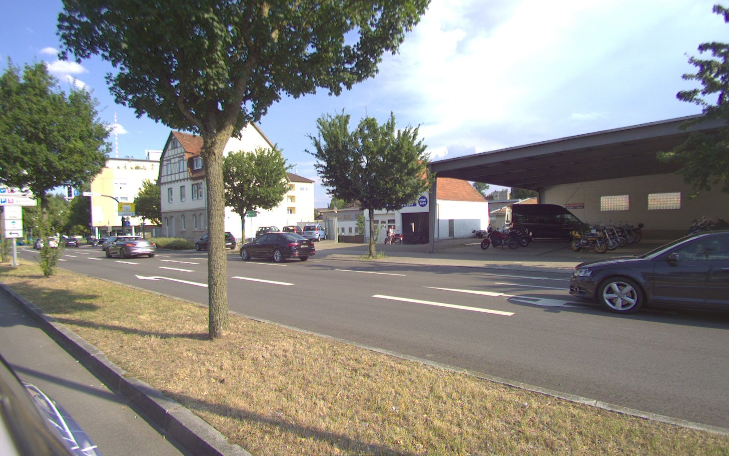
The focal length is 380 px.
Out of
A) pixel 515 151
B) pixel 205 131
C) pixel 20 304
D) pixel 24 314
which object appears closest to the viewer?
pixel 205 131

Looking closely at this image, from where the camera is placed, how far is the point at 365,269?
14759 mm

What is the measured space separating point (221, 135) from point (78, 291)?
7437 mm

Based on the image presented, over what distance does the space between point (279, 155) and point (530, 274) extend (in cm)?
1887

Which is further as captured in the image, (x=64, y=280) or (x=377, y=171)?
(x=377, y=171)

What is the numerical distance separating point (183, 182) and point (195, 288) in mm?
32746

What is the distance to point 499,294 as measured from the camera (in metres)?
8.41

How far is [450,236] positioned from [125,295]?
2856 centimetres

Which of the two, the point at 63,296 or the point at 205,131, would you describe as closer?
the point at 205,131

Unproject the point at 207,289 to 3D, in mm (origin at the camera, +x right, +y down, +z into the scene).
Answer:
(-3914, 1585, 9809)

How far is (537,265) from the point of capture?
14.3 m

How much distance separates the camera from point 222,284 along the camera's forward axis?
35.7ft

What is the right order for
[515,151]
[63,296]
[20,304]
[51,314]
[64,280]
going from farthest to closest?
[515,151] → [64,280] → [63,296] → [20,304] → [51,314]

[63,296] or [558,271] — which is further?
[558,271]

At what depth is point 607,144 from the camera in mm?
15413

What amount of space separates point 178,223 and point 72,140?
1240 inches

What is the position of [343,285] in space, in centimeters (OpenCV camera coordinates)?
(-40, 156, 1023)

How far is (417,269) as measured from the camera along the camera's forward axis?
14.3 m

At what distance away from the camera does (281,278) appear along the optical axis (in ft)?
39.6

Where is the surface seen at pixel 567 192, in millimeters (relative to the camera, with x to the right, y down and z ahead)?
(18840, -2997, 34261)

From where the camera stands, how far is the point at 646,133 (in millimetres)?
14616

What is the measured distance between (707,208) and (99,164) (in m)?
37.1

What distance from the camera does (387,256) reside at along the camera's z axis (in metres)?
20.3
